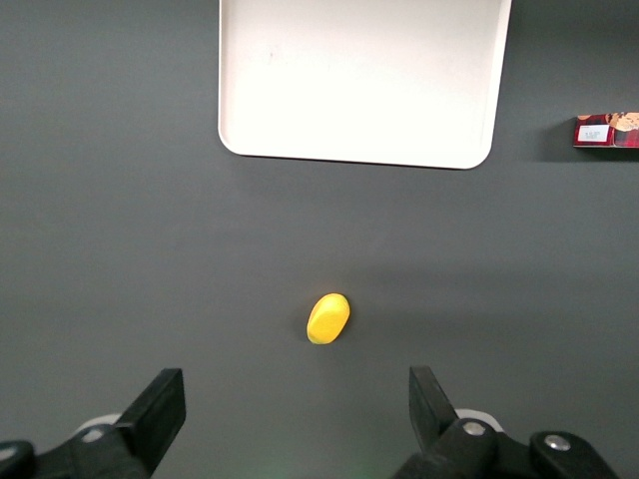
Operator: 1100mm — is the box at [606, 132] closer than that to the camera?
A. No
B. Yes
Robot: B
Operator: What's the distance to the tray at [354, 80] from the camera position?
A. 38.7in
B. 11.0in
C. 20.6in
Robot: C
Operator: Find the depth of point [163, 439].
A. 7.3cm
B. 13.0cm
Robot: B
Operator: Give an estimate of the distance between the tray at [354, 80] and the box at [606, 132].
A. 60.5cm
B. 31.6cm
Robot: B
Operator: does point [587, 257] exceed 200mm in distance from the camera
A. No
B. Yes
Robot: B
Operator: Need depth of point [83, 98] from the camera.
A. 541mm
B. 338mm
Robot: A
